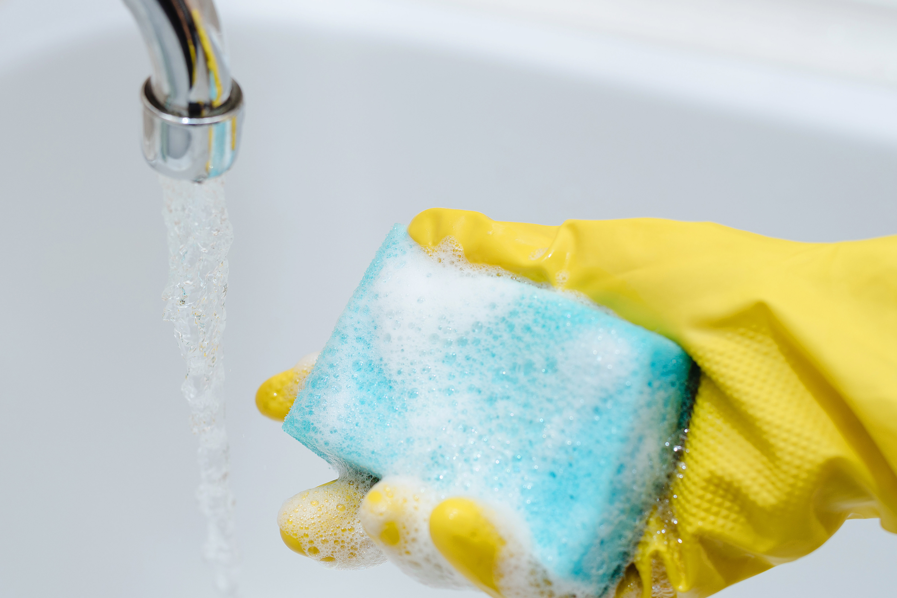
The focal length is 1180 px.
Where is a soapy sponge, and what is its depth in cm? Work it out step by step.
Location: (503, 408)
Edge pixels: (338, 325), (664, 487)
Size in pixels = √((664 - 338)² + (487 - 325)²) = 364 px
True size ≈ 9.3 cm
Distance = focal length × true size / size in pixels = 1180 × 9.3 / 364 = 30.1 cm
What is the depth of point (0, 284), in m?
0.455
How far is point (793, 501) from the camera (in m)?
0.280
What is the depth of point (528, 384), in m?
0.303
